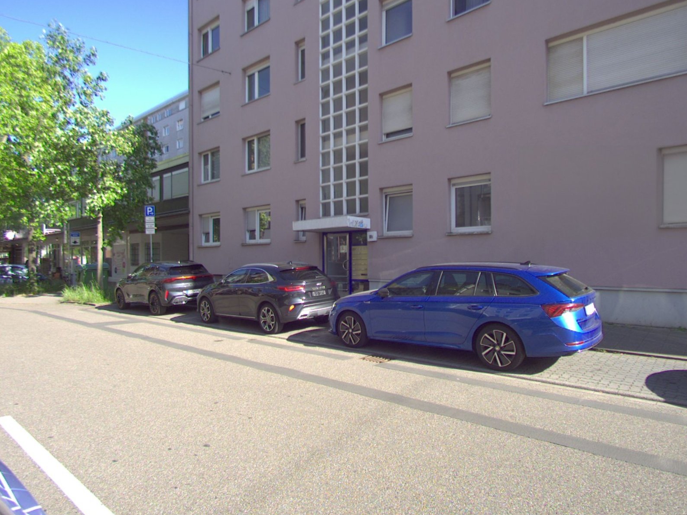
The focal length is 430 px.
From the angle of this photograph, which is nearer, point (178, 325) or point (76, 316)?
point (178, 325)

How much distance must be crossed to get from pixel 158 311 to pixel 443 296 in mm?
9386

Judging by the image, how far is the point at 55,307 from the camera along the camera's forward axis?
16890mm

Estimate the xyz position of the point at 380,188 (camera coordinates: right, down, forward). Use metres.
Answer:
(1.10, -1.99, 12.84)

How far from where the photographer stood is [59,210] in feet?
59.6

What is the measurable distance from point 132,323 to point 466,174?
31.7 ft

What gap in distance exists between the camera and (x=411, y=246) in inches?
476

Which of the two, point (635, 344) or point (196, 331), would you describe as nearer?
point (635, 344)

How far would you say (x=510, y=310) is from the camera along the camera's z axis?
5.89 meters

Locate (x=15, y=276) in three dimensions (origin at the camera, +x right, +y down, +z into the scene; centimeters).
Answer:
(-1644, 95, 2156)

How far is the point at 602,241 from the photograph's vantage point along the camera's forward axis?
9.01 m

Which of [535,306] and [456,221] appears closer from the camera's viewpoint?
[535,306]

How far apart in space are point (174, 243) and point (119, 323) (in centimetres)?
1842

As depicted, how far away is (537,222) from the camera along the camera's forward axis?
9.85 meters

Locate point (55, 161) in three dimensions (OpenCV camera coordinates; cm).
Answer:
(-1174, -381, 1750)

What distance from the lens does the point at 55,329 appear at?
10.5 metres

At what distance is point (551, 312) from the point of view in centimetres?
561

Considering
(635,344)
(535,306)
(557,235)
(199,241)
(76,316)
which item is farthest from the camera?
(199,241)

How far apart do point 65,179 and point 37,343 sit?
36.3 ft

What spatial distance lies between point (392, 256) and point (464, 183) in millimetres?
2811

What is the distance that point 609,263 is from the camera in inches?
352

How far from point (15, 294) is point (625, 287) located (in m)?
25.4

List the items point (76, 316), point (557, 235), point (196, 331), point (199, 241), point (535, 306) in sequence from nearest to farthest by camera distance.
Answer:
1. point (535, 306)
2. point (557, 235)
3. point (196, 331)
4. point (76, 316)
5. point (199, 241)
